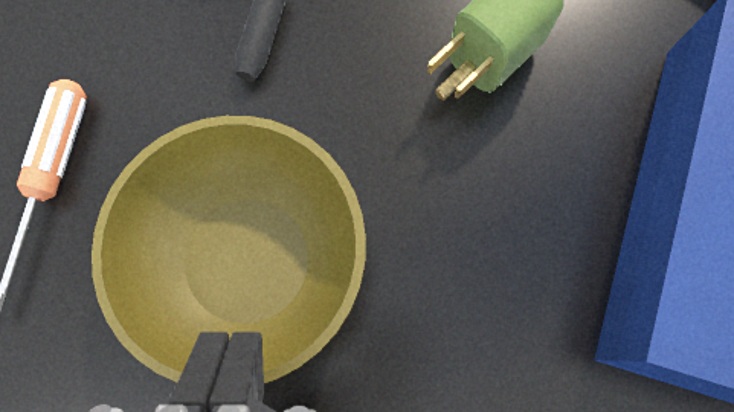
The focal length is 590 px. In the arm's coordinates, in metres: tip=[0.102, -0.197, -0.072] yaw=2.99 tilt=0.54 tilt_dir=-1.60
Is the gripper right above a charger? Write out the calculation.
Charger: pixel (499, 29)
Spot straight below the gripper: (246, 362)
Error right in the picture ≈ 0.080 m
Error up in the picture ≈ 0.101 m
Picture right, in the arm's axes = (cos(yaw), sin(yaw)) = (cos(2.99), sin(2.99)) = (-0.989, 0.151)
Picture up, in the arm's axes = (-sin(yaw), cos(yaw)) = (-0.151, -0.989)
Move = error right · picture right + error up · picture up = 0.080 · (-0.989, 0.151) + 0.101 · (-0.151, -0.989) = (-0.094, -0.088) m
Goal = tip + move = (0.102, -0.197) + (-0.094, -0.088) = (0.008, -0.285) m
Length of the move = √((-0.094)² + (-0.088)²) = 0.129 m
Lined up (within 0.02 m)? 0.129 ≥ 0.02, so no
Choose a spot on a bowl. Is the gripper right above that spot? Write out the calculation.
Bowl: pixel (229, 244)
Spot straight below the gripper: (246, 362)
Error right in the picture ≈ -0.011 m
Error up in the picture ≈ 0.040 m
Picture right, in the arm's axes = (cos(yaw), sin(yaw)) = (cos(2.99), sin(2.99)) = (-0.989, 0.151)
Picture up, in the arm's axes = (-sin(yaw), cos(yaw)) = (-0.151, -0.989)
Move = error right · picture right + error up · picture up = -0.011 · (-0.989, 0.151) + 0.040 · (-0.151, -0.989) = (0.005, -0.041) m
Goal = tip + move = (0.102, -0.197) + (0.005, -0.041) = (0.107, -0.238) m
Length of the move = √(0.005² + (-0.041)²) = 0.041 m
Lined up (within 0.02 m)? 0.041 ≥ 0.02, so no
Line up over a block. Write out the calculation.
Block: pixel (727, 215)
Spot straight below the gripper: (246, 362)
Error right in the picture ≈ 0.138 m
Error up in the picture ≈ 0.040 m
Picture right, in the arm's axes = (cos(yaw), sin(yaw)) = (cos(2.99), sin(2.99)) = (-0.989, 0.151)
Picture up, in the arm's axes = (-sin(yaw), cos(yaw)) = (-0.151, -0.989)
Move = error right · picture right + error up · picture up = 0.138 · (-0.989, 0.151) + 0.040 · (-0.151, -0.989) = (-0.143, -0.019) m
Goal = tip + move = (0.102, -0.197) + (-0.143, -0.019) = (-0.041, -0.216) m
Length of the move = √((-0.143)² + (-0.019)²) = 0.144 m
Lined up to begin with (within 0.02 m)? 0.144 ≥ 0.02, so no
